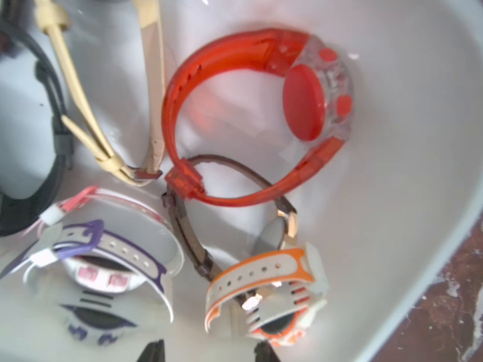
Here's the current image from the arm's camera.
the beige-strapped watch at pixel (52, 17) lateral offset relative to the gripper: 0.049 meters to the left
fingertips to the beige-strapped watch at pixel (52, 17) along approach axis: 0.035 meters
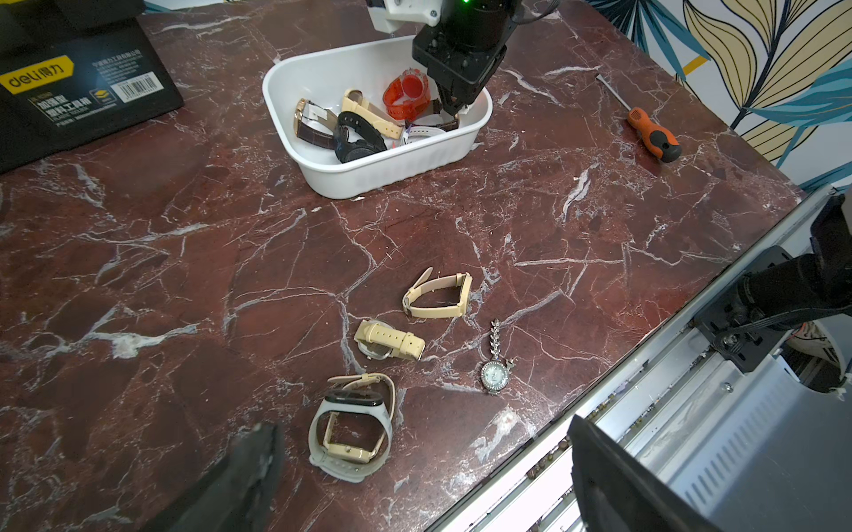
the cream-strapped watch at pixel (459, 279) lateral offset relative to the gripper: 0.036 meters to the right
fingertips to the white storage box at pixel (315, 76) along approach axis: 0.361 meters
